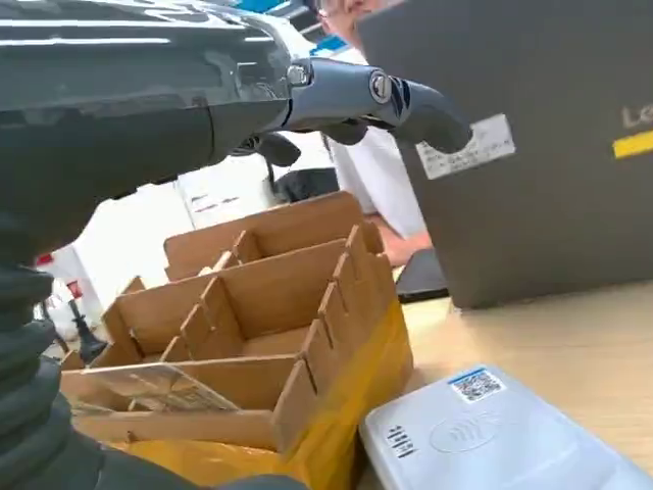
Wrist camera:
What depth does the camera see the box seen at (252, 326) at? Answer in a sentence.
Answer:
Seen from the camera, the box seen at (252, 326) lies at a depth of 37.0 cm.
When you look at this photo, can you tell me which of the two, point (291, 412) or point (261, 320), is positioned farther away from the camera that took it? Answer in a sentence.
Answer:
Out of point (291, 412) and point (261, 320), the one further from the camera is point (261, 320).
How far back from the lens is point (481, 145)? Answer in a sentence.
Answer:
Seen from the camera, point (481, 145) lies at a depth of 33.2 cm.
